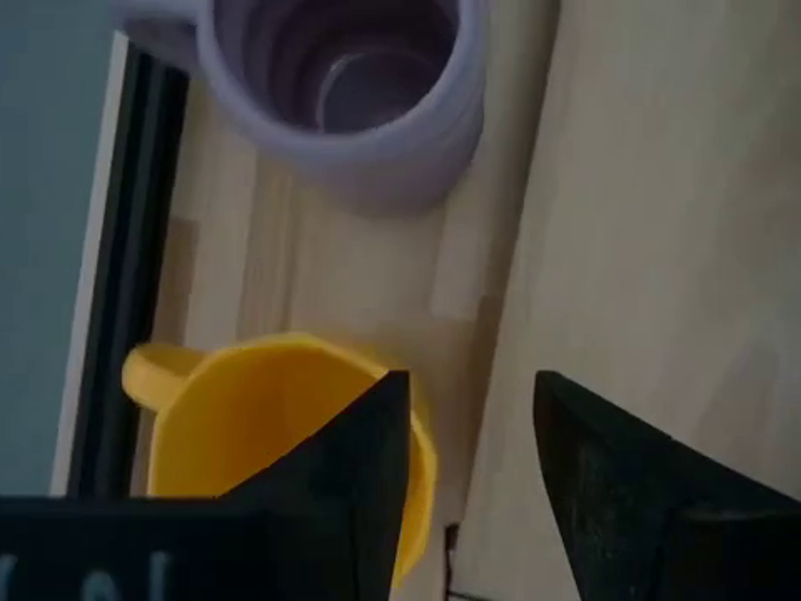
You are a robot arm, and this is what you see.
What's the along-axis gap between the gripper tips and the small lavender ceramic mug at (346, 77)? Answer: 5.8 inches
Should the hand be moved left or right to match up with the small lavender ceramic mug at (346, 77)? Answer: left
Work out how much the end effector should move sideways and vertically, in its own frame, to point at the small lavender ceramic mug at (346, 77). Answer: left by 1.8 inches, up by 2.7 inches
